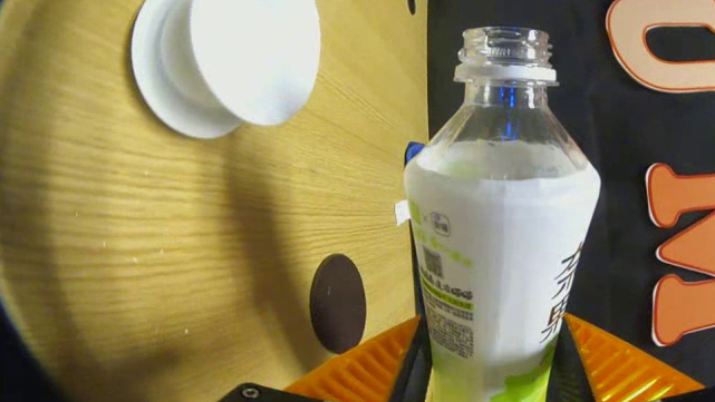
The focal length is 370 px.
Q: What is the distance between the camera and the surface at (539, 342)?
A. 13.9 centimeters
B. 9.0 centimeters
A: B.
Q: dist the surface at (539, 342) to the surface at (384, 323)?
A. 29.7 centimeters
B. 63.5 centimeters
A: A.
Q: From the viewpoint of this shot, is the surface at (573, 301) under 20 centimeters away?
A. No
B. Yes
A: A.
